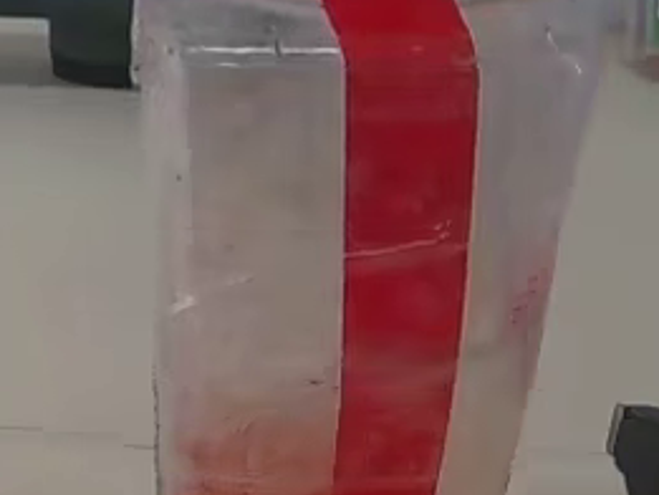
Input: Please tell me the depth of pixel (379, 276) as seen from the camera.
Output: 4.0 inches
Input: Depth reading at the bottle near (357, 324)?
Output: 4.1 inches
Input: what's the real distance pixel (559, 69) to the bottle near (357, 324)
Output: 1.2 inches
Input: Any idea how far pixel (506, 97) is from pixel (556, 71)?
Output: 0.2 inches
